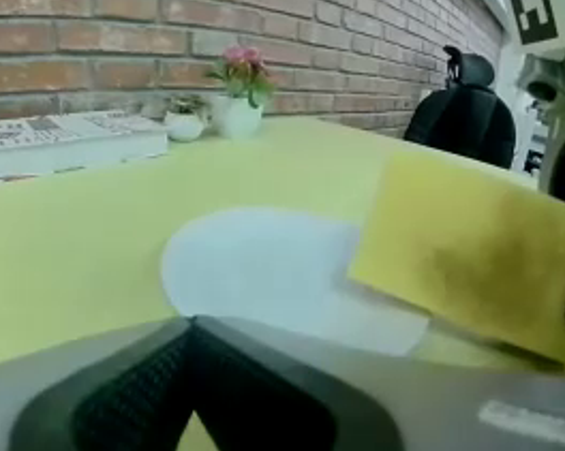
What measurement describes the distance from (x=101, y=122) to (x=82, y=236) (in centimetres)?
24.3

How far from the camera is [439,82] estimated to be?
146.0cm

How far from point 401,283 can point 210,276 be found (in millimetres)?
104

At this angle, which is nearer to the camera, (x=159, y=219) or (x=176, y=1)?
(x=159, y=219)

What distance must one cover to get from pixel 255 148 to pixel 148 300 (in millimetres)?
346

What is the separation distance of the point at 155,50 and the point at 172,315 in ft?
1.621

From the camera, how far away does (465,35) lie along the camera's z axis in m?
1.590

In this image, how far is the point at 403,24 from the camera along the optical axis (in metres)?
1.046

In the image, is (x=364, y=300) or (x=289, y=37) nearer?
(x=364, y=300)

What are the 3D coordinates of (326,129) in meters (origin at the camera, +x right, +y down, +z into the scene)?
(0.097, -0.197, 0.672)

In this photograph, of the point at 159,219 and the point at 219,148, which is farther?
the point at 219,148

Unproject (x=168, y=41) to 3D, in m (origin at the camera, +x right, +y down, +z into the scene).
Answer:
(-0.187, -0.324, 0.481)

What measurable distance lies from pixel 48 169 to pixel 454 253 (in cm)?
35.2

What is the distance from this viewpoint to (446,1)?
4.191ft

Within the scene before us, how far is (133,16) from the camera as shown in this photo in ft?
1.364

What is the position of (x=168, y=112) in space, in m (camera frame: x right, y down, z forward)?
(-0.164, -0.167, 0.435)

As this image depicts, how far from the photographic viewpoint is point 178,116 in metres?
0.429

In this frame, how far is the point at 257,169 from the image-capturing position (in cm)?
38.3

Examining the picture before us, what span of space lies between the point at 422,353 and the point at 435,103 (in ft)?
2.967

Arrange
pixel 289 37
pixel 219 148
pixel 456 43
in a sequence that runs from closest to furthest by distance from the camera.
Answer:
pixel 219 148 < pixel 289 37 < pixel 456 43

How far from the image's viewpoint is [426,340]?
0.173 meters

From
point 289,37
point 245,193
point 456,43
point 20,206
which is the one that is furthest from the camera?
point 456,43

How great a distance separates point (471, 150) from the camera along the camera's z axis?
2.698ft
